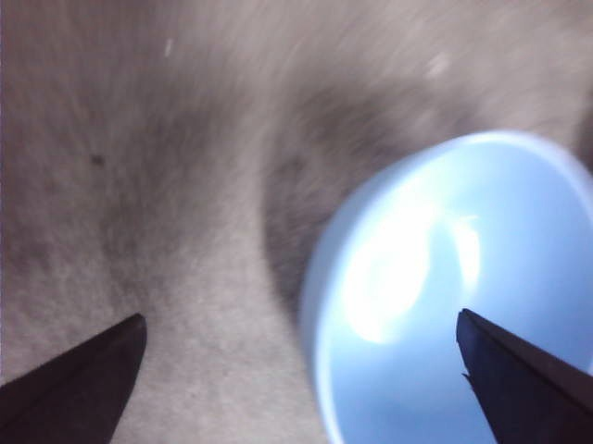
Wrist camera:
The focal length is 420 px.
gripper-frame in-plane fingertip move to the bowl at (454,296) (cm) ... 7 to the right, then 3 down
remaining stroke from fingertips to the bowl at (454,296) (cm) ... 7
